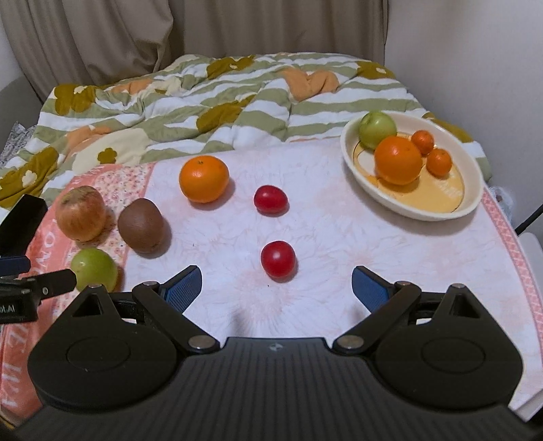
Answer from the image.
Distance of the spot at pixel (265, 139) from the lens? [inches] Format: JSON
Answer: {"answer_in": 25}
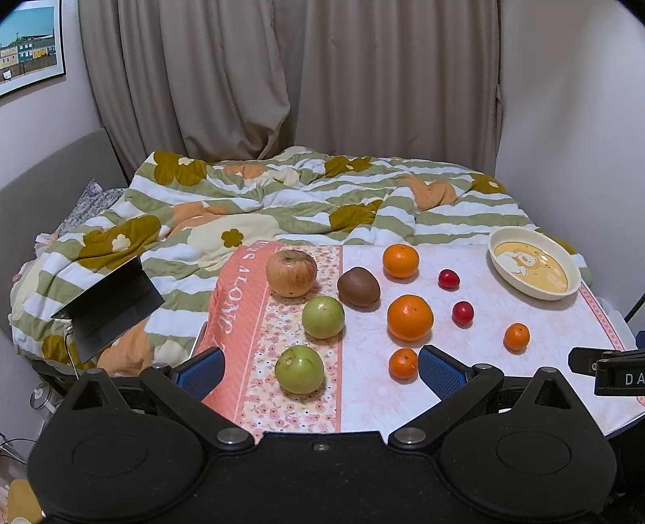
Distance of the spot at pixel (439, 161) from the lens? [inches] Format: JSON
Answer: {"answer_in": 60}
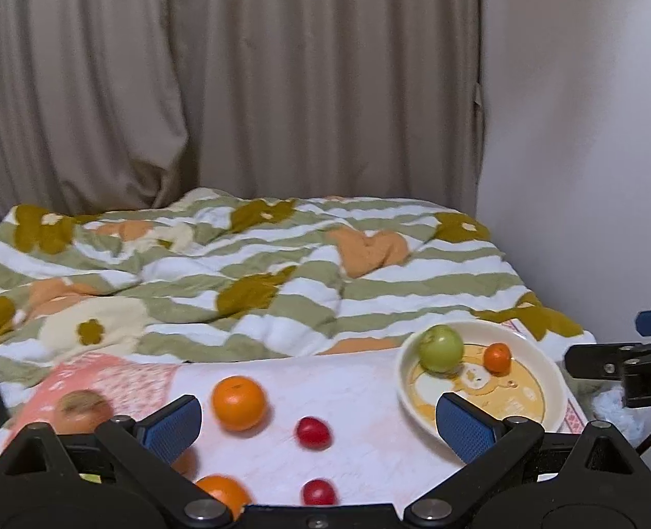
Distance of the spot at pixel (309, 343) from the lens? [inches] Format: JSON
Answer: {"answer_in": 29}
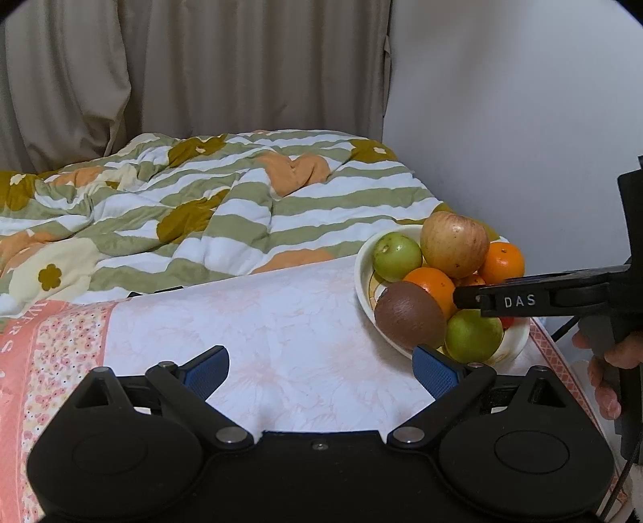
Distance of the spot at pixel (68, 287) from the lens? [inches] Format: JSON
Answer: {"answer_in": 20}
